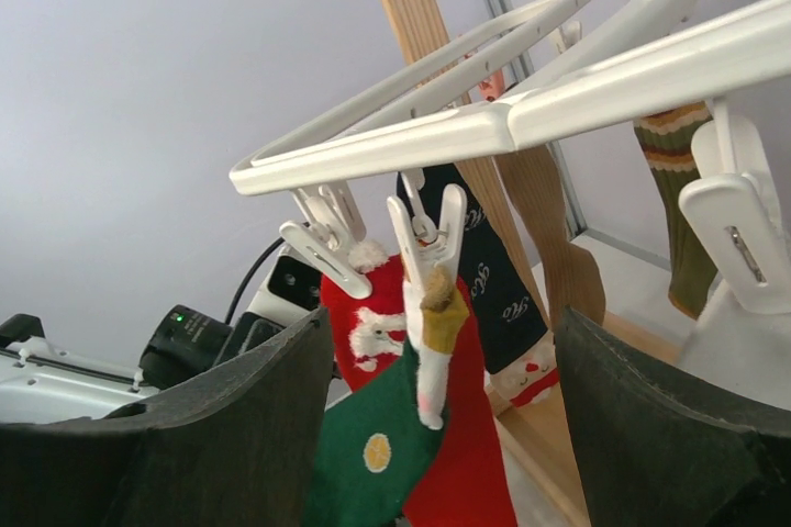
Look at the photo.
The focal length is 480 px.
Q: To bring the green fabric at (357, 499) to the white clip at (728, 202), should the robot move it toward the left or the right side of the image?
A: right
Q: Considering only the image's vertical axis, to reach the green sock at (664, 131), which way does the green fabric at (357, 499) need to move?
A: up
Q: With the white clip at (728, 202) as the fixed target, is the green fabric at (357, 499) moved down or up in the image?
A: up
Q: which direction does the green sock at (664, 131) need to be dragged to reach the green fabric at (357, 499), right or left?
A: left
